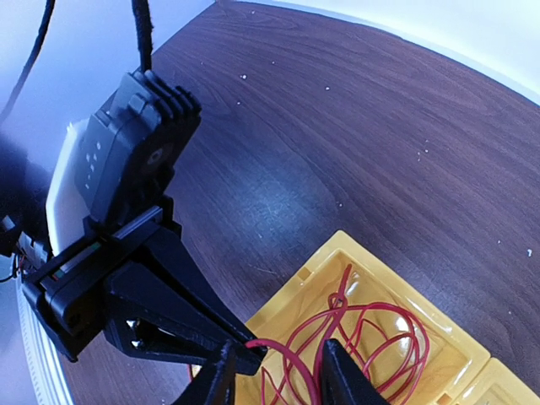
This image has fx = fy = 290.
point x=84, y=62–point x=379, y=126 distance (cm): 67
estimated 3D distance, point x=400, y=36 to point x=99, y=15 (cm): 64
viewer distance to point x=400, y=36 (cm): 32
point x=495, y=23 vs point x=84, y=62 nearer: point x=495, y=23
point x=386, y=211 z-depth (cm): 24
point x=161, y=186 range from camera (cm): 11
